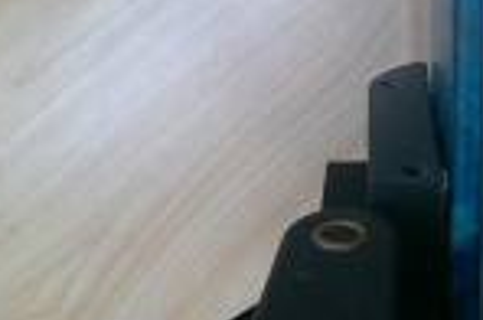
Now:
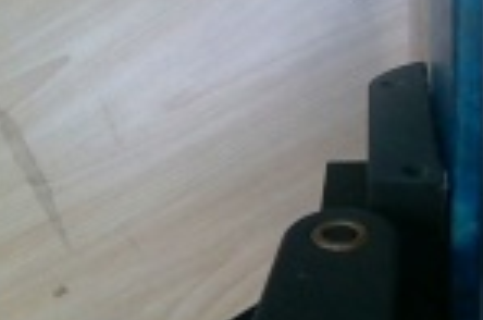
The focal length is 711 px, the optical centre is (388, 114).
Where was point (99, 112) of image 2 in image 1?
out of view
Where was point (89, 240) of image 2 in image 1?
out of view
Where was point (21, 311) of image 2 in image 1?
out of view
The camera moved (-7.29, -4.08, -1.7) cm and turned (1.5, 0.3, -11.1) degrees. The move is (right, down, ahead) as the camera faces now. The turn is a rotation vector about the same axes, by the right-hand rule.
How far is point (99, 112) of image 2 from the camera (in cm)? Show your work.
Match in image 1: out of view, so can't triangulate
Depth by eye: about 40.3 cm
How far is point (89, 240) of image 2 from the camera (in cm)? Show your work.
Match in image 1: out of view, so can't triangulate
Depth by eye: about 40.6 cm
